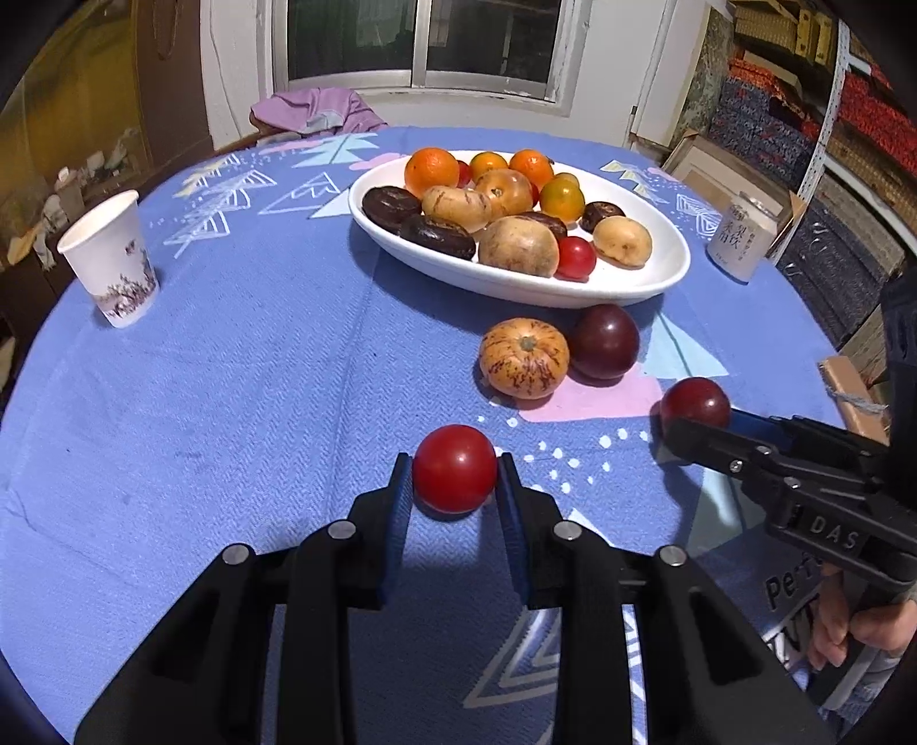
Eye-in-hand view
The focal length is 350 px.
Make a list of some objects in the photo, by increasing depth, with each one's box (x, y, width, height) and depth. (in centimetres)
1. small orange pumpkin: [479, 318, 91, 82]; 14.5 cm
2. potato: [478, 217, 81, 60]; 16.5 cm
3. dark brown date: [398, 215, 78, 45]; 17.8 cm
4. potato: [422, 186, 70, 47]; 19.9 cm
5. dark brown date: [362, 186, 59, 48]; 20.6 cm
6. white oval plate: [348, 156, 343, 152]; 20.7 cm
7. potato: [593, 216, 60, 53]; 20.8 cm
8. dark brown date: [516, 211, 52, 30]; 21.2 cm
9. orange fruit: [540, 178, 46, 47]; 23.7 cm
10. orange fruit: [405, 147, 55, 51]; 24.0 cm
11. dark brown date: [581, 201, 45, 32]; 24.4 cm
12. orange fruit: [510, 150, 44, 40]; 27.5 cm
13. orange fruit: [469, 151, 39, 31]; 27.6 cm
14. purple cloth: [252, 88, 134, 48]; 73.7 cm

